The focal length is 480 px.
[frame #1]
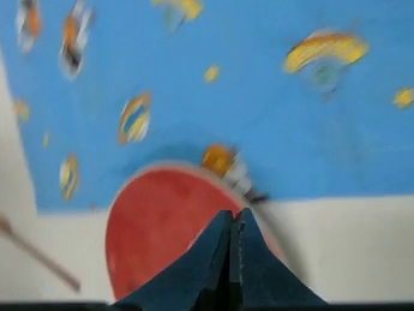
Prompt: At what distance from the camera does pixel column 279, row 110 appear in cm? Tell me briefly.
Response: Maybe 32.3 centimetres.

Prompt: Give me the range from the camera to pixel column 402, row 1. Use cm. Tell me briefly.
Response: That's 25.2 centimetres.

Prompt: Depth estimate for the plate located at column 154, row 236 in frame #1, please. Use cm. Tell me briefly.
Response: The depth is 42.1 centimetres.

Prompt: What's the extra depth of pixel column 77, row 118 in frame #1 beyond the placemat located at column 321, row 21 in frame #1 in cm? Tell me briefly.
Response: 20.0 centimetres behind.

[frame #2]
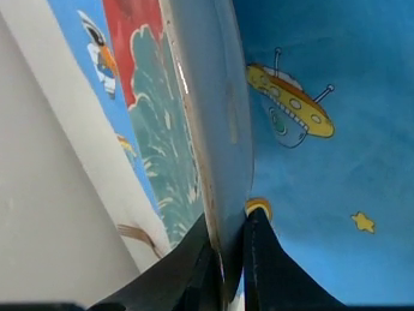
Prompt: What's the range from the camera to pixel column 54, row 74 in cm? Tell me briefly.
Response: About 57.5 centimetres.

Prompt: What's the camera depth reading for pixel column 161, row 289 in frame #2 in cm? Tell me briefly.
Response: It's about 8.4 centimetres away.

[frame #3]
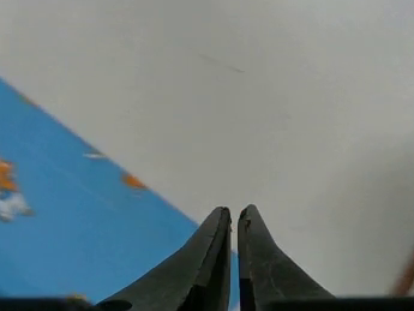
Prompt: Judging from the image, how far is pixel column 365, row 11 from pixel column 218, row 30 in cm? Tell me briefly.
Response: That's roughly 6.9 centimetres.

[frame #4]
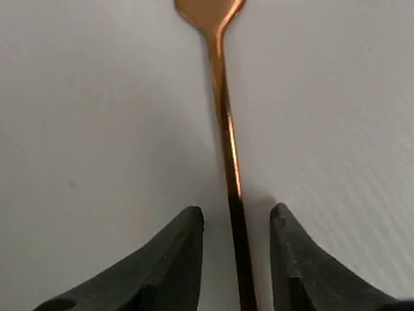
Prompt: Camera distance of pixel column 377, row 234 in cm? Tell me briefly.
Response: It's roughly 14.2 centimetres from the lens.

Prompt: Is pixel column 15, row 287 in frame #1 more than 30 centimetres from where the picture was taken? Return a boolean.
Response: True

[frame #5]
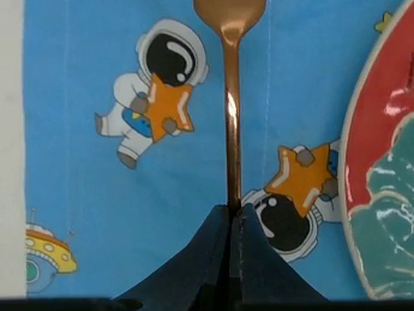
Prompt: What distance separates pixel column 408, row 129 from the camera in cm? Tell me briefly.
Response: Depth: 18.5 centimetres.

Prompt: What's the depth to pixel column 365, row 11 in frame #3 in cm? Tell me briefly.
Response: 19.6 centimetres, roughly.

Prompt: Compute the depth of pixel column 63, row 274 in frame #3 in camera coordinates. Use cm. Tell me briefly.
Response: 33.6 centimetres from the camera.

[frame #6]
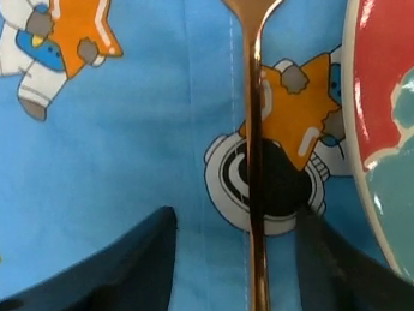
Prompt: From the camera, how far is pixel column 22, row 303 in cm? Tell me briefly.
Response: The camera is 8.0 centimetres from pixel column 22, row 303.

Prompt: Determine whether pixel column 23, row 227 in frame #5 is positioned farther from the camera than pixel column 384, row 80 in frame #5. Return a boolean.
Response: True

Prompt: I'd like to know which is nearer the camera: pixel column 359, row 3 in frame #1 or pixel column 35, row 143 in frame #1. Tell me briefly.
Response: It's pixel column 359, row 3 in frame #1.

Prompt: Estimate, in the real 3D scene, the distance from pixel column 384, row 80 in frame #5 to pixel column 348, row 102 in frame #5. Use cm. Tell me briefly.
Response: Straight line: 2.4 centimetres.

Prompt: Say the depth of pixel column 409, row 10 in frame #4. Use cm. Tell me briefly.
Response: Somewhere near 13.7 centimetres.

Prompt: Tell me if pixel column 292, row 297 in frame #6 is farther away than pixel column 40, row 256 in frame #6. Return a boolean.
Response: False

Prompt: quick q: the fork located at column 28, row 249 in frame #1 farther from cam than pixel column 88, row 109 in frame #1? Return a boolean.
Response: True

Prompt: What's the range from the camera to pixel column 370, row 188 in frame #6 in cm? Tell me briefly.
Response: Close to 11.4 centimetres.

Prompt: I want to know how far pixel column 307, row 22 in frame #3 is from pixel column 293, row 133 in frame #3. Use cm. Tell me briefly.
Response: 5.3 centimetres or so.

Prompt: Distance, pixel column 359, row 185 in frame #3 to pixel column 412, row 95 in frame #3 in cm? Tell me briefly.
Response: 5.1 centimetres

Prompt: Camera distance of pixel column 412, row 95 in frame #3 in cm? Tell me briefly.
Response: Looks like 20.0 centimetres.

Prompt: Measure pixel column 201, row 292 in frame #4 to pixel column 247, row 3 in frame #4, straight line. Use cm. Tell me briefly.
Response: Approximately 9.2 centimetres.

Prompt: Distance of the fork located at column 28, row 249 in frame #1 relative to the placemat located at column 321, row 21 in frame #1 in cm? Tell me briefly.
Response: I'd say 49.3 centimetres.

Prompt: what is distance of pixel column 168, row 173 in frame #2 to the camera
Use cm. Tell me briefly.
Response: 28.0 centimetres, roughly.

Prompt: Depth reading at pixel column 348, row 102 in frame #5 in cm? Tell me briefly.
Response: 20.4 centimetres.

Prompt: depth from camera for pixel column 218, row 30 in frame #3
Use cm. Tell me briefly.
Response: Approximately 22.6 centimetres.

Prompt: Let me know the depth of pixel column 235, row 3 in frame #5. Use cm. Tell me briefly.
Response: The camera is 15.4 centimetres from pixel column 235, row 3 in frame #5.

